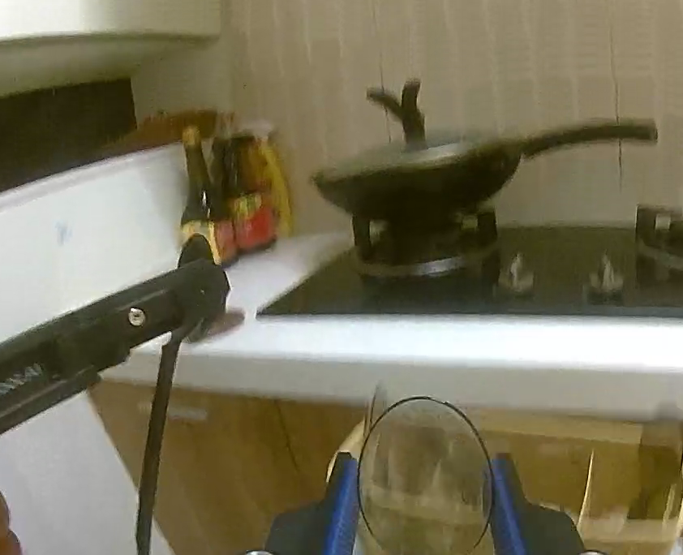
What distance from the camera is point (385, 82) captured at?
96.7 centimetres

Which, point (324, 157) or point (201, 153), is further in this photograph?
point (324, 157)

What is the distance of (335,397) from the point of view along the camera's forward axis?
49.3 cm

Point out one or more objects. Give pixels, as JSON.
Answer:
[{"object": "clear transparent spoon", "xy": [425, 489]}]

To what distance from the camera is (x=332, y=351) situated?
0.489 metres

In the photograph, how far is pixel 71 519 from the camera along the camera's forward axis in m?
0.679

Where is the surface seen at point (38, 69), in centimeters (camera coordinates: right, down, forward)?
(-62.9, -44.0, 81.8)

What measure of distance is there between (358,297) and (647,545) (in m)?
0.473

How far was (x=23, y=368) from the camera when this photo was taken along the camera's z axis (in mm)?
97

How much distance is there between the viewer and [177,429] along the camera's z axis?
661 mm

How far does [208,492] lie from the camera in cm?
69.2

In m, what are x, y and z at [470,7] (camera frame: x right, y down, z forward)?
(0.223, -0.532, 0.845)

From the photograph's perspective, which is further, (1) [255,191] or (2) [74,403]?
(1) [255,191]

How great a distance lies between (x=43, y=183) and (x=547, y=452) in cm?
77.9

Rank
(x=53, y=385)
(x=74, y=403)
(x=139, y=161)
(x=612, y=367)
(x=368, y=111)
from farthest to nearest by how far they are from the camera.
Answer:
(x=368, y=111) → (x=139, y=161) → (x=74, y=403) → (x=612, y=367) → (x=53, y=385)

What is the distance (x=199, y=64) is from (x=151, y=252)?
1.697ft

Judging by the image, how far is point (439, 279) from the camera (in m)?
0.627

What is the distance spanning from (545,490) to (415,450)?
7.35 inches
